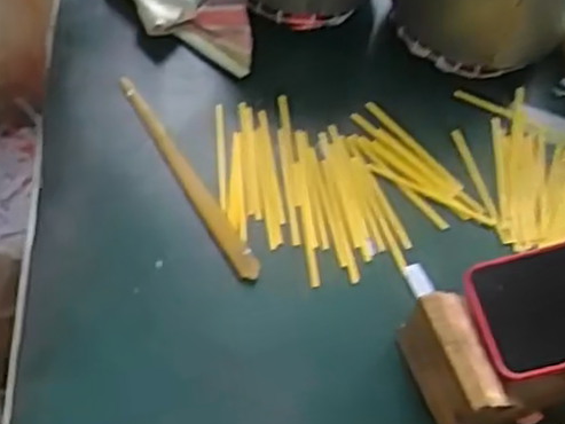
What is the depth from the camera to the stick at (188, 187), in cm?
63.3
